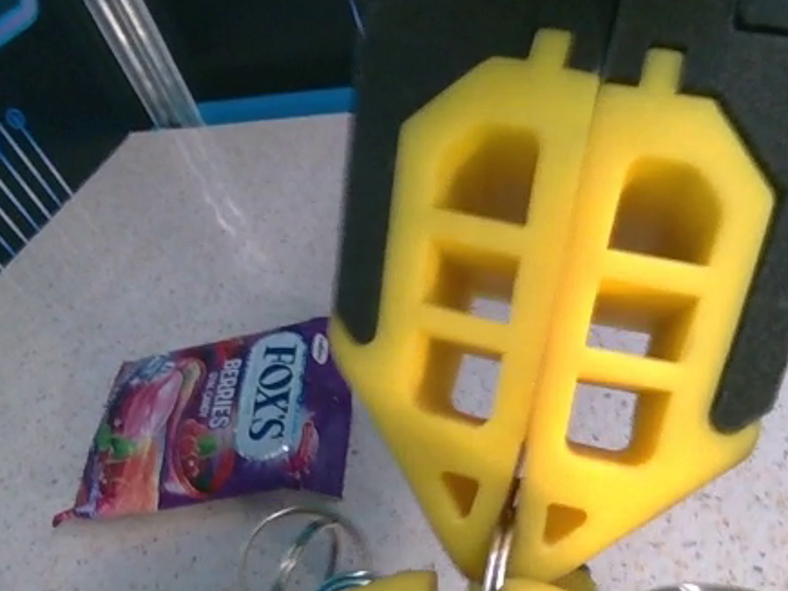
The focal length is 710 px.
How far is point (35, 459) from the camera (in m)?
0.453
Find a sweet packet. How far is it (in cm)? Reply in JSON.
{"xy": [211, 426], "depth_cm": 39.4}
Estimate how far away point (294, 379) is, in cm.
41.3
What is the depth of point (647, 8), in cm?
7.0
